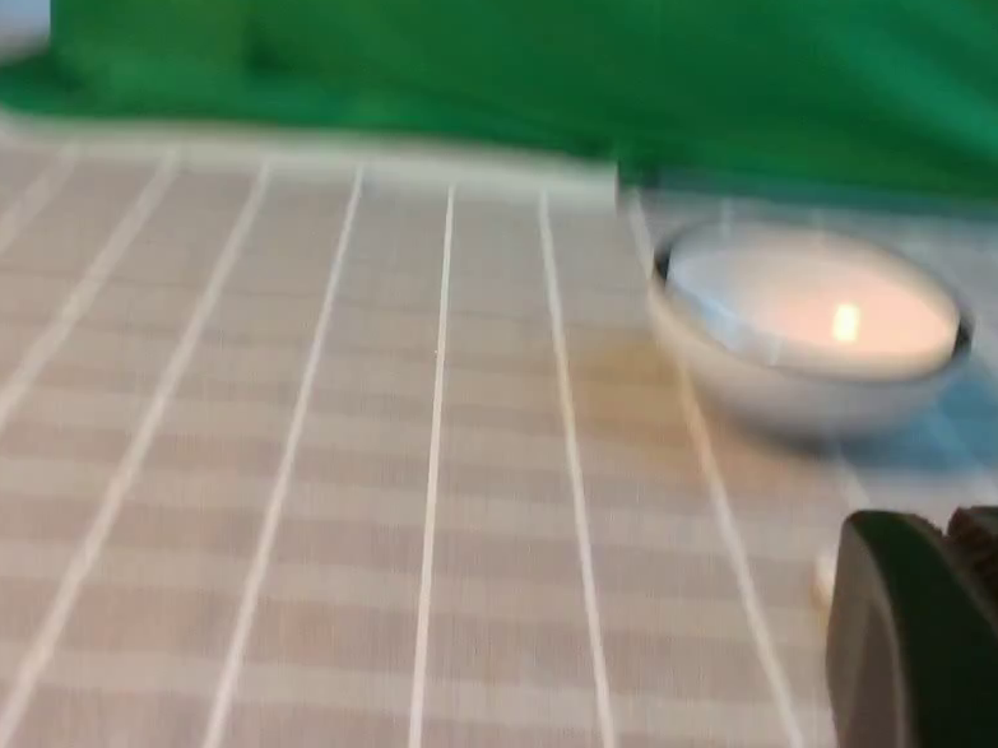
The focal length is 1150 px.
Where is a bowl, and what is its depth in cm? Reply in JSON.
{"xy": [813, 329], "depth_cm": 44.7}
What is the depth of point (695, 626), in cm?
32.4
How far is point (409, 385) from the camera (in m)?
0.413
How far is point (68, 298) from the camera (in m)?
0.438
